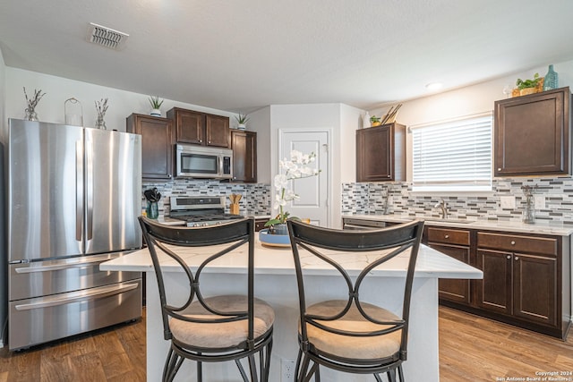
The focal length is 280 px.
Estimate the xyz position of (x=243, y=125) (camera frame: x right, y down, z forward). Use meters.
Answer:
(-0.66, -1.01, 4.38)

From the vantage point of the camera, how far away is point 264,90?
3.53m

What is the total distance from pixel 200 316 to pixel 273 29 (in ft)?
6.76

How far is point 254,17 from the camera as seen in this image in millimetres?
2037

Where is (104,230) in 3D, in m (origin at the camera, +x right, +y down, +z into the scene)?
(-1.63, 0.35, 2.53)

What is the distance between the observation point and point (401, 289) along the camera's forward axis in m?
1.42

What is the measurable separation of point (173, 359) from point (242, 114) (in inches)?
154

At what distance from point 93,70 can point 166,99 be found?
3.37 feet

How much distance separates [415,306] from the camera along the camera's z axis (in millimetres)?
1361

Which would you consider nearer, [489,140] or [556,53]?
[556,53]

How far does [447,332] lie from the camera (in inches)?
97.4

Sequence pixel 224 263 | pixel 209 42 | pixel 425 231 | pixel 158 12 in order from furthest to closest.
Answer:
pixel 425 231 > pixel 209 42 > pixel 158 12 > pixel 224 263

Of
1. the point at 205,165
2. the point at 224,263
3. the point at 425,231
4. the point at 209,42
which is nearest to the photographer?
the point at 224,263

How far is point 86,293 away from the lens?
2422 millimetres

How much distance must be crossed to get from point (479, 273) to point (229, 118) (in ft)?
13.0

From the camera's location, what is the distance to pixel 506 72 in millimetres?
2959

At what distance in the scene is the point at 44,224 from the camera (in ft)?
7.41

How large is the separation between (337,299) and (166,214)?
3014mm

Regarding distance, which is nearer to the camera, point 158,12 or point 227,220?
point 158,12

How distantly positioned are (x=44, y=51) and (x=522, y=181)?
4770 mm

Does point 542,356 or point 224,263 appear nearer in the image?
point 224,263

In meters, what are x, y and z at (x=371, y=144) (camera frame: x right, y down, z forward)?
(1.21, -0.66, 4.03)

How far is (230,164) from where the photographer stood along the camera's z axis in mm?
4066
